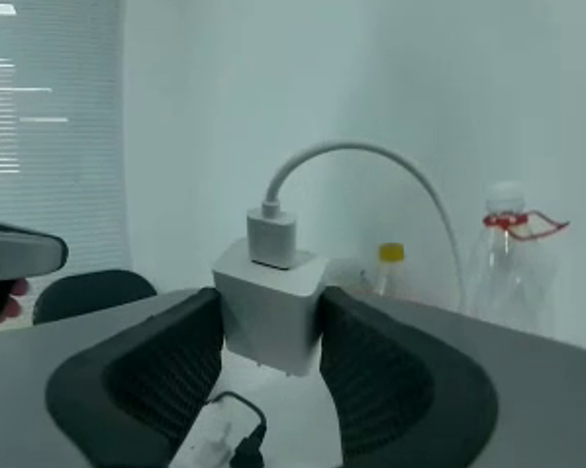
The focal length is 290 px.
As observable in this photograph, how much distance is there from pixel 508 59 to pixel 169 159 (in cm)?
115.6

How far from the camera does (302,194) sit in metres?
0.548

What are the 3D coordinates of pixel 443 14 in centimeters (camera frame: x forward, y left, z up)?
(25.6, -18.1, 23.9)

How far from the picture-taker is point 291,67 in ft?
1.655

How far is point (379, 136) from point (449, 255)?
0.179 meters

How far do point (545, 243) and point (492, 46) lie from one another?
204 millimetres

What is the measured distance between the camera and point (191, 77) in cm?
98.2

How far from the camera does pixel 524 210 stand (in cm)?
25.5

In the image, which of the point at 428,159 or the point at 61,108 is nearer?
the point at 428,159

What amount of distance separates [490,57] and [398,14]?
0.142m

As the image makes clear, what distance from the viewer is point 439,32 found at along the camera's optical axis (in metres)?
0.268

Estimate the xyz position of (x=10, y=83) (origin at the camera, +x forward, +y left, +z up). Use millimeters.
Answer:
(730, 1058, 477)

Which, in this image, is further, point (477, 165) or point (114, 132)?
point (114, 132)

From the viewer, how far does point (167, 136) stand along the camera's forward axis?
109.7 cm

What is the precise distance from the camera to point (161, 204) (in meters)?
1.127

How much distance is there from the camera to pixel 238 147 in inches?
29.02

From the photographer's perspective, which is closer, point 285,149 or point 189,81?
point 285,149

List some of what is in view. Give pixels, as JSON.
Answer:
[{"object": "black plug", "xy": [245, 447]}, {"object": "charger", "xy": [271, 310]}]
